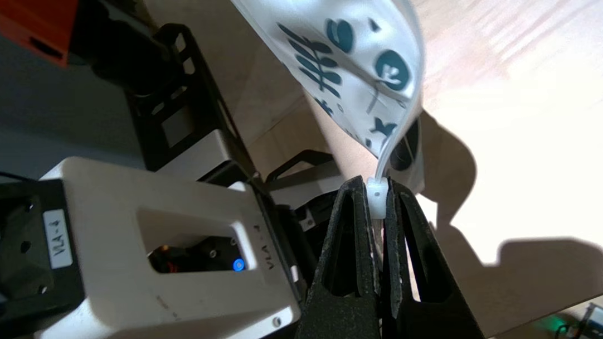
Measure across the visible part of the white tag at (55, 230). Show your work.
Physical size ~ 4.0 cm
Opposite edges: (52, 210), (62, 267)
Apparent size = sqrt((62 - 52)**2 + (267 - 210)**2) = 58 px
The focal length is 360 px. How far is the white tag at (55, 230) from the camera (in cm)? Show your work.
Depth = focal length * physical size / apparent size = 360 * 4.0 / 58 = 24.8 cm
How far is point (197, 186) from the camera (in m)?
0.392
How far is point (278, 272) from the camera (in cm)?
45.3
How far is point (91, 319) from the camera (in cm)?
23.2
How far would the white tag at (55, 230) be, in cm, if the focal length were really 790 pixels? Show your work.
Depth = focal length * physical size / apparent size = 790 * 4.0 / 58 = 54.5 cm
